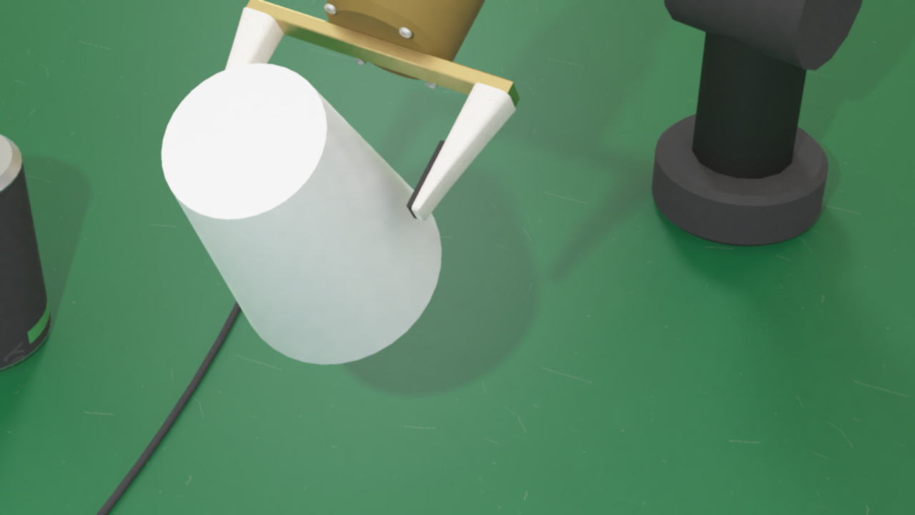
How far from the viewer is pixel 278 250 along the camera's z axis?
0.573 metres

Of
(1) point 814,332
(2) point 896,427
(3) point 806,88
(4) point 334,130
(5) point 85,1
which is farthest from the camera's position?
(5) point 85,1

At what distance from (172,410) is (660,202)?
1.029ft

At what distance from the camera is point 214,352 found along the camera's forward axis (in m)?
0.833

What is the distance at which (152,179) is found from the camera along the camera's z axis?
0.966 metres

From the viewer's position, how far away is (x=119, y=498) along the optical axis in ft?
2.464

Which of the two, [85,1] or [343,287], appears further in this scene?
[85,1]

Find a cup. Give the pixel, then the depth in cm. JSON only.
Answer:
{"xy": [299, 215], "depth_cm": 56.2}

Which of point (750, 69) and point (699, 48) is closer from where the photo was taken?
point (750, 69)

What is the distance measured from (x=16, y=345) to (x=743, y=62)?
16.20 inches

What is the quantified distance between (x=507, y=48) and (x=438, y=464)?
406 millimetres

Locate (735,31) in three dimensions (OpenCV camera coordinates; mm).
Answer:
(148, -120, 854)

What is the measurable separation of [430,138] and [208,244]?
1.412ft

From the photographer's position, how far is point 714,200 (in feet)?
2.956

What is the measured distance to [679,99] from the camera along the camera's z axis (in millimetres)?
1047

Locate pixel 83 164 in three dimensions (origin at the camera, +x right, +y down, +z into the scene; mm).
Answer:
(-228, -56, 978)

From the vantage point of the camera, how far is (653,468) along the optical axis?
30.48 inches

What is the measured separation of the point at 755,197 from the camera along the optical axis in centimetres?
89.8
